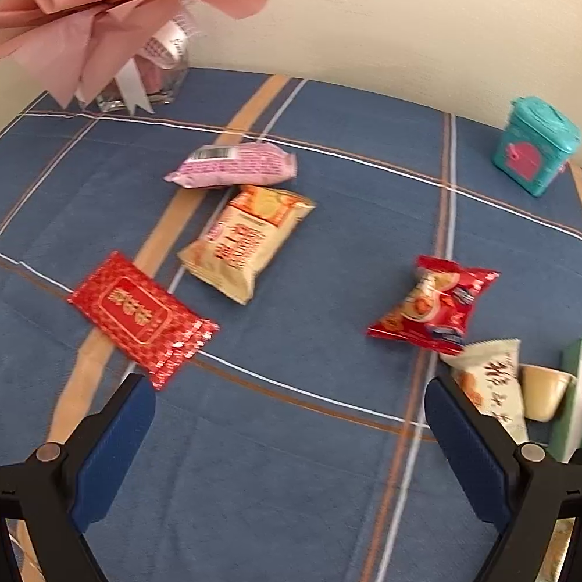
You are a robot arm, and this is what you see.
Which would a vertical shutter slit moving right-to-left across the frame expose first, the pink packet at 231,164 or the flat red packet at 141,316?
The pink packet
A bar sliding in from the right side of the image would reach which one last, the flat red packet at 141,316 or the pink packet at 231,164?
The flat red packet
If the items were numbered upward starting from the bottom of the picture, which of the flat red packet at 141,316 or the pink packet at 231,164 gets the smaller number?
The flat red packet
